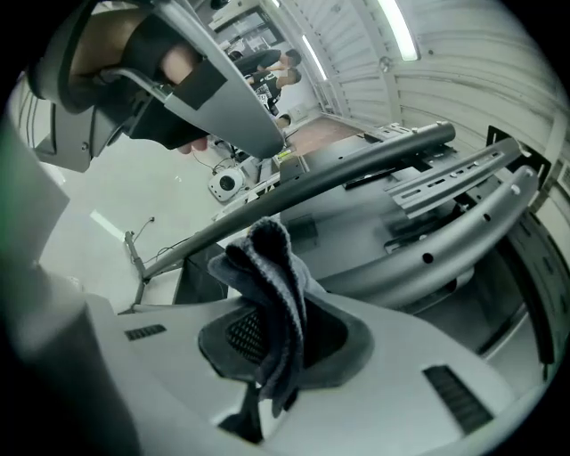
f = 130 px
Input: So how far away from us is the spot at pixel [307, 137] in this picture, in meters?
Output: 3.338
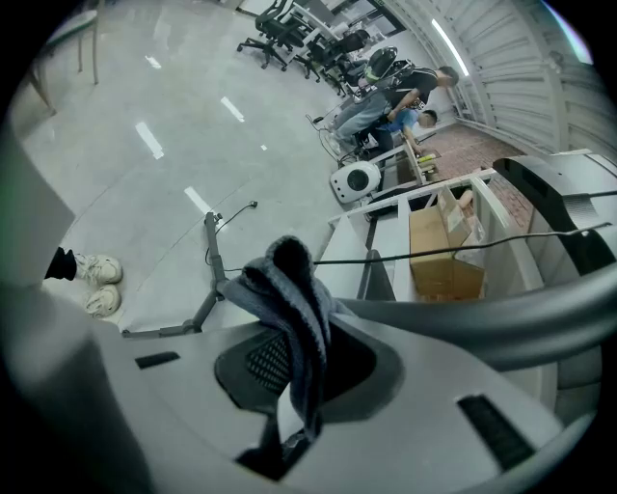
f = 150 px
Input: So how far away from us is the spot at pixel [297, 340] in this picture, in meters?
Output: 0.078
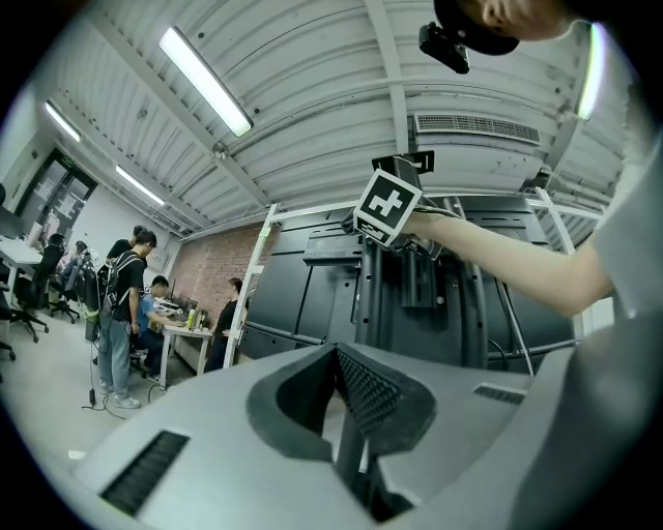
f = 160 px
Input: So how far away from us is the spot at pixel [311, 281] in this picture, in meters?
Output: 0.538
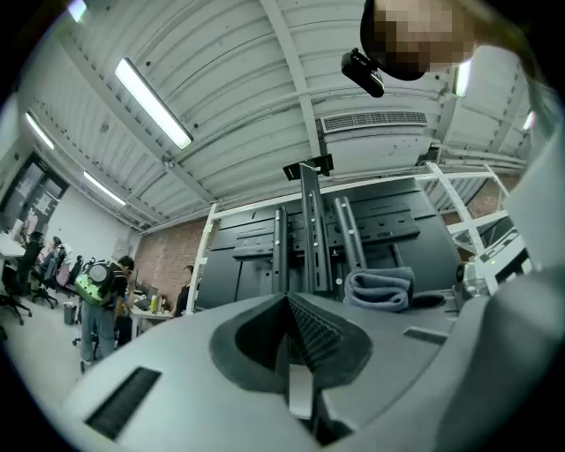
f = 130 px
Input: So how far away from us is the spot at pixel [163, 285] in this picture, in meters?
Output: 1.899
